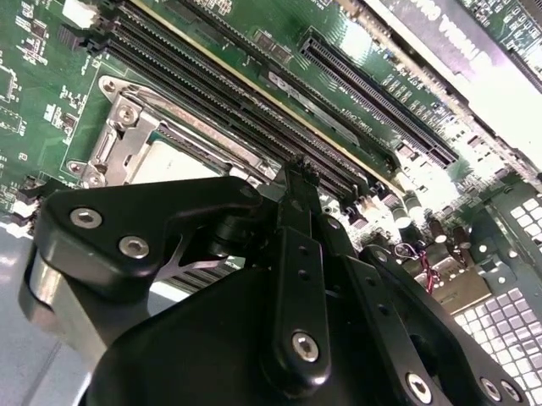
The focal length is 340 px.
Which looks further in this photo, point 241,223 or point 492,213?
point 492,213

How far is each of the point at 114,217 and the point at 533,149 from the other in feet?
0.338

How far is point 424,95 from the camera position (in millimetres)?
146

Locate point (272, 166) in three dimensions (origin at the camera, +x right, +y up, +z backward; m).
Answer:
(0.001, 0.018, -0.174)

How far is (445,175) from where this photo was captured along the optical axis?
172mm

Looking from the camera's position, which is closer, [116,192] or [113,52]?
[116,192]

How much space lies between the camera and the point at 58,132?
167 mm

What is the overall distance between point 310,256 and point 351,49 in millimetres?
92

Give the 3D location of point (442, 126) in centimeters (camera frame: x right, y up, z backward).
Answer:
(8.0, 3.5, -15.5)

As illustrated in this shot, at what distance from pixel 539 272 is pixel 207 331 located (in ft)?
0.538

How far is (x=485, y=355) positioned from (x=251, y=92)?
124mm

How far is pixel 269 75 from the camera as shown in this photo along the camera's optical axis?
127 mm

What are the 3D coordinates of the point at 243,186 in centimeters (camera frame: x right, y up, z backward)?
(-0.9, 0.5, -11.5)

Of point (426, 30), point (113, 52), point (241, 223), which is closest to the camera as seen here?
point (426, 30)

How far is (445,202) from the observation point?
18.3cm

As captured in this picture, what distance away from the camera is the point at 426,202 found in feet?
0.603

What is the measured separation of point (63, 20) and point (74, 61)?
16 mm

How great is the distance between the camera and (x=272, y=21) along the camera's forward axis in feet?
0.430

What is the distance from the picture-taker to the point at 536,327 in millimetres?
152

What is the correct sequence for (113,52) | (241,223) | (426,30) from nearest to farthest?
(426,30)
(241,223)
(113,52)

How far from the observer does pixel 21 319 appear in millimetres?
178

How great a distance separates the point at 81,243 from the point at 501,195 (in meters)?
0.194
